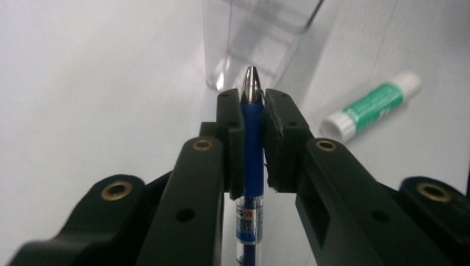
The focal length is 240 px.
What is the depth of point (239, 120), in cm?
8.2
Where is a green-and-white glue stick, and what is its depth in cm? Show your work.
Position in the image: (351, 119)
Endpoints: (365, 96), (379, 118)
Size in the image = sqrt((379 - 365)^2 + (118 - 96)^2) = 26 px
Real size: about 2.2 cm
Depth = focal length * real size / size in the image = 240 * 2.2 / 26 = 20.3 cm
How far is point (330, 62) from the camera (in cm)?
24.1
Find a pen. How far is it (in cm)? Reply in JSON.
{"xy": [249, 201], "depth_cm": 9.9}
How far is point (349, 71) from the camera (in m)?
0.240
